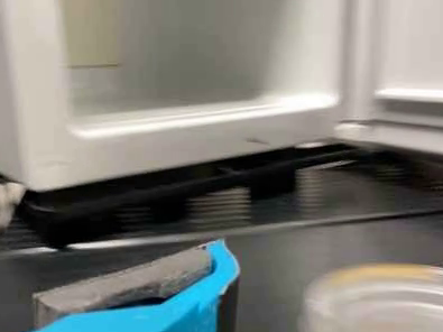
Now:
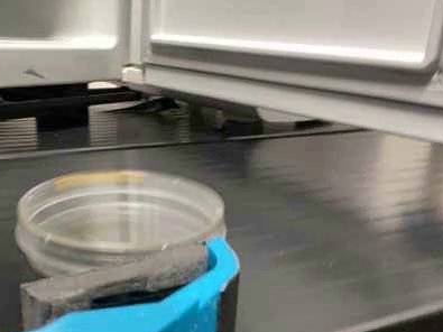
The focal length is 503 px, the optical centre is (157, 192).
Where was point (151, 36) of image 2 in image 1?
[376, 91]
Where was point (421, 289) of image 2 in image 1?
out of view
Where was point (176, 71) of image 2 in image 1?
[411, 127]
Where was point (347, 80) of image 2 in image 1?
out of view
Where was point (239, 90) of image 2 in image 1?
out of view
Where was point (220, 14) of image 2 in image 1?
out of view
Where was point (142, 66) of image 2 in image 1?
[364, 123]
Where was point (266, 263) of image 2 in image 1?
out of view
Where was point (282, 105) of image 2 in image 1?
out of view
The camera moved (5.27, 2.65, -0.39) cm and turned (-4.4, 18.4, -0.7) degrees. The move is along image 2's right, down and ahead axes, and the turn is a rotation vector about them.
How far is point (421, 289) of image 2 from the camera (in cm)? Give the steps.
Match in image 1: out of view, so can't triangulate
Depth by eye ≈ 20.8 cm
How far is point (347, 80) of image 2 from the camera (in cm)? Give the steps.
Match in image 1: out of view, so can't triangulate
Depth by eye ≈ 33.9 cm
